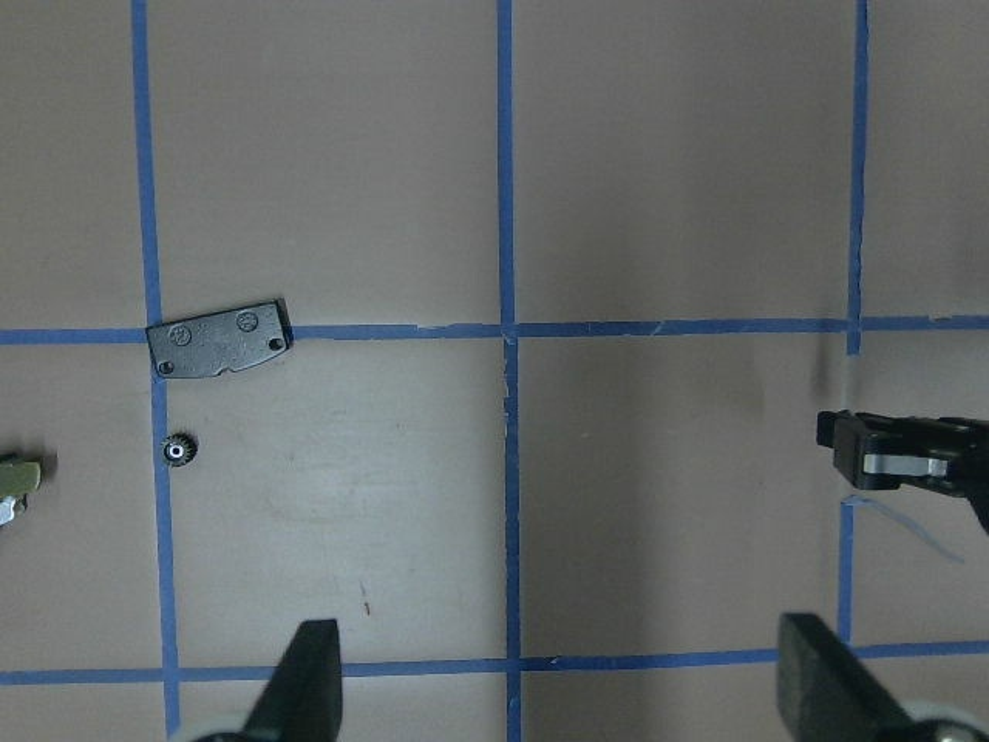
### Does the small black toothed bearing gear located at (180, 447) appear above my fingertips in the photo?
yes

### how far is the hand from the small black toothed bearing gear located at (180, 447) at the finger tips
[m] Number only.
0.396

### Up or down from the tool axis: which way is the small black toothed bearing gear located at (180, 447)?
down

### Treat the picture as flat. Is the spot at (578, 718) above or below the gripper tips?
below

